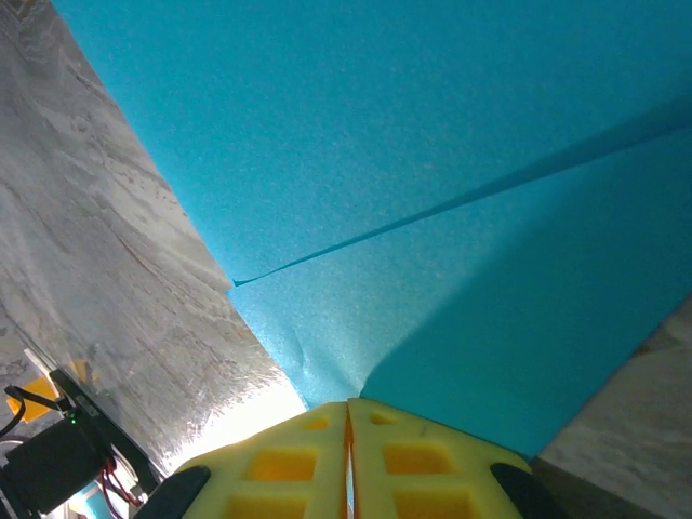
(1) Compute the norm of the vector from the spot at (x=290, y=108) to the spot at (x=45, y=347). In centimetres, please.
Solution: 49.5 centimetres
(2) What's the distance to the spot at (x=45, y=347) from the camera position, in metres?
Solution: 0.438 metres
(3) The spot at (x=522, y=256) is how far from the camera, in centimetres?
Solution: 5.3 centimetres
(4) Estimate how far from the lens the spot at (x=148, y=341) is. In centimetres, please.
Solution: 17.9 centimetres
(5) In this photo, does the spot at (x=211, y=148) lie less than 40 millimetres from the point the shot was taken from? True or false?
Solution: false
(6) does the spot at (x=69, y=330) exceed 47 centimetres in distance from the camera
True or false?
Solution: false
